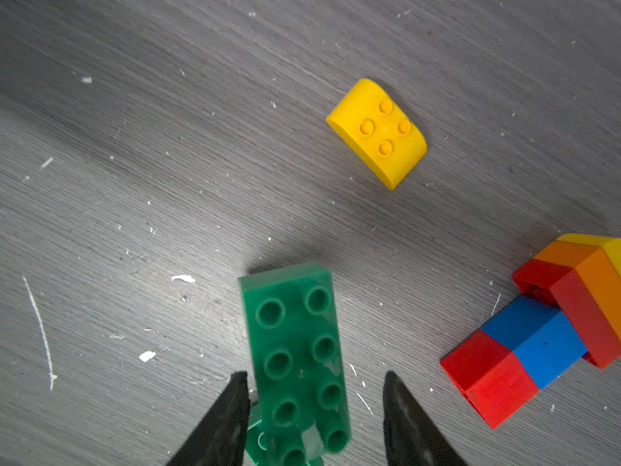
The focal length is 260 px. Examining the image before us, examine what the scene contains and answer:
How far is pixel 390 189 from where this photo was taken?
177 millimetres

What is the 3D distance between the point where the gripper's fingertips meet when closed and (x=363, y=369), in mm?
107

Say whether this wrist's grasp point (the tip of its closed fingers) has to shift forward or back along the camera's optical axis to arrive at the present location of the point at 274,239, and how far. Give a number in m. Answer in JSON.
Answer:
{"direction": "forward", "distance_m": 0.086}

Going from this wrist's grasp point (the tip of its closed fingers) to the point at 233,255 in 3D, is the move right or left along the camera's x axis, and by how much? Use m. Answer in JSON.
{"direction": "left", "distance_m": 0.057}

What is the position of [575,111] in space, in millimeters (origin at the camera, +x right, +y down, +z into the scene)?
(181, -77, 170)

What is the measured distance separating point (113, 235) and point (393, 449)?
0.199m

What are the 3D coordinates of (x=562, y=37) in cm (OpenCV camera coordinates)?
(16.7, -12.1, 16.6)

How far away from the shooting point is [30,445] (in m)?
0.198

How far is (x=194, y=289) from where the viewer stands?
0.185m

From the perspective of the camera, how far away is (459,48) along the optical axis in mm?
168

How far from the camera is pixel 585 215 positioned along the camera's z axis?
0.576 ft

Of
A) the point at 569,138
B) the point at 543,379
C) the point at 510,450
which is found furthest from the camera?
the point at 510,450

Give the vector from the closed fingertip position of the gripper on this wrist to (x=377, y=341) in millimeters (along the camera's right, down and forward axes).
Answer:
(43, 22, 91)

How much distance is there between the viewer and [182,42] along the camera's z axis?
171 millimetres

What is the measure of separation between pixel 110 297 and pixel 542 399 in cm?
32.3

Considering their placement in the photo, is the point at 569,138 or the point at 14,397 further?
the point at 14,397

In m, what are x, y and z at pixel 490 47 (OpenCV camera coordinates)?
(0.119, -0.114, 0.168)

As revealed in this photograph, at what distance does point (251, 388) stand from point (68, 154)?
7.52 inches

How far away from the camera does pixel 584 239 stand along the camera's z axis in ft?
0.515

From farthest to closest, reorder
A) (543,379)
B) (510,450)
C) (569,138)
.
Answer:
(510,450) → (569,138) → (543,379)

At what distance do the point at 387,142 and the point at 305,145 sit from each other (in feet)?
0.177

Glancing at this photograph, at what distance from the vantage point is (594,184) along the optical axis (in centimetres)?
17.4

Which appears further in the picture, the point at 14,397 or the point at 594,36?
the point at 14,397

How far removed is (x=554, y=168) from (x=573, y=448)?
0.659 ft

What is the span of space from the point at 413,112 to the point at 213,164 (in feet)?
0.451

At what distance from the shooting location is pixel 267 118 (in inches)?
6.86
